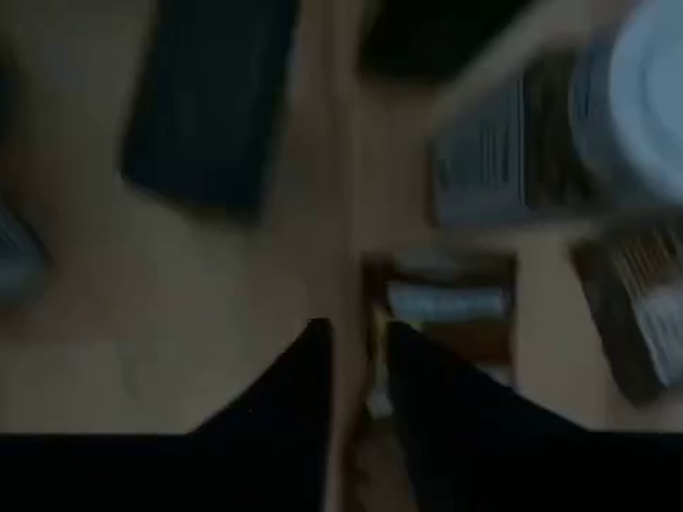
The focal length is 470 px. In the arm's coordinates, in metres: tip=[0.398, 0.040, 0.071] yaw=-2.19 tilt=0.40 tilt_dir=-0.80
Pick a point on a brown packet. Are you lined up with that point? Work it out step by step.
Brown packet: pixel (673, 270)
Where the gripper would land: (331, 310)
Offset right in the image ≈ 0.153 m
Offset up in the image ≈ 0.017 m
Image right, in the arm's axes = (cos(yaw), sin(yaw)) = (cos(-2.19), sin(-2.19)) = (-0.580, -0.814)
Image up, in the arm's axes = (-sin(yaw), cos(yaw)) = (0.814, -0.580)
Move = offset right · image right + offset up · image up = 0.153 · (-0.580, -0.814) + 0.017 · (0.814, -0.580) = (-0.075, -0.134) m
Target = tip + move = (0.398, 0.040) + (-0.075, -0.134) = (0.323, -0.094) m
Distance to move = √((-0.075)² + (-0.134)²) = 0.154 m
Lined up (within 0.02 m)? 0.154 ≥ 0.02, so no
